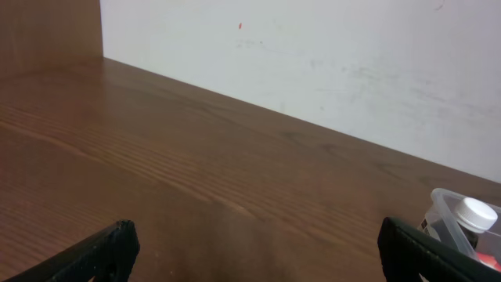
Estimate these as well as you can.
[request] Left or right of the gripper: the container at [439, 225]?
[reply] right
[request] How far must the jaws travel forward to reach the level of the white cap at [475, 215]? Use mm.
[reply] roughly 118mm
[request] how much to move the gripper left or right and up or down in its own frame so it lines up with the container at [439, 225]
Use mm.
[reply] right by 201mm, then down by 128mm
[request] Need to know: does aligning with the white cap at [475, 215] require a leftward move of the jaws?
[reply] no
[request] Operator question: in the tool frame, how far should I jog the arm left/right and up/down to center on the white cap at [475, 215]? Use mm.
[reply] right by 218mm, then down by 100mm
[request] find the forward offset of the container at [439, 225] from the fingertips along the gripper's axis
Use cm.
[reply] roughly 13.2cm
